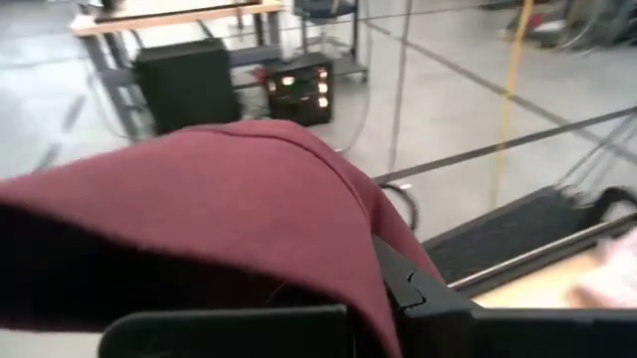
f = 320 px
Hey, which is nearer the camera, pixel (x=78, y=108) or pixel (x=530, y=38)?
Pixel (x=78, y=108)

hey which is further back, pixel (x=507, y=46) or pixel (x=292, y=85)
Pixel (x=507, y=46)

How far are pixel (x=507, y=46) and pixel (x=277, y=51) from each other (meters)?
3.03 meters

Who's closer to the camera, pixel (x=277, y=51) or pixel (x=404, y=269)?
Pixel (x=404, y=269)

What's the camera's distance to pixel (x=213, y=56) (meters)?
2.11 meters

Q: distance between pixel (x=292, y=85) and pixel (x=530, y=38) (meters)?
3.35 meters

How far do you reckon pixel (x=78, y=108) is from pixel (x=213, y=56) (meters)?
1.89 meters

